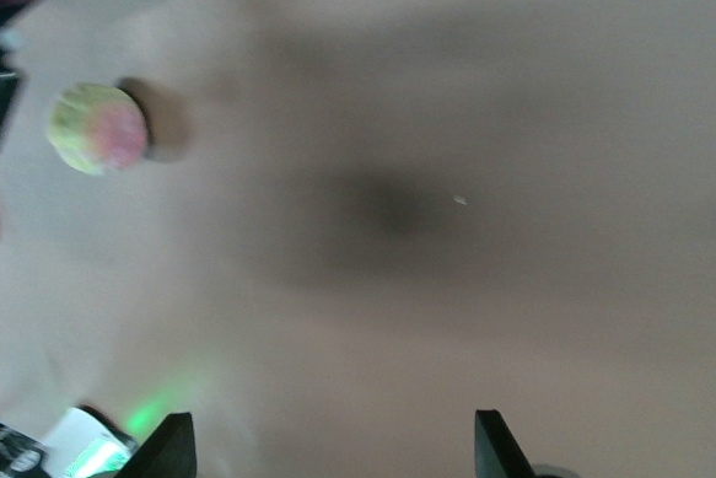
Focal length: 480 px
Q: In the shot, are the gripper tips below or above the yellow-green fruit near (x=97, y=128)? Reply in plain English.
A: In the shot, the gripper tips are below the yellow-green fruit near (x=97, y=128).
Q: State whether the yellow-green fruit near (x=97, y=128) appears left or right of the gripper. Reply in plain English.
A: Easy: left.
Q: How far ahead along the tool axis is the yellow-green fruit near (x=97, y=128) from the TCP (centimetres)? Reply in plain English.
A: Something like 24.2 centimeters.
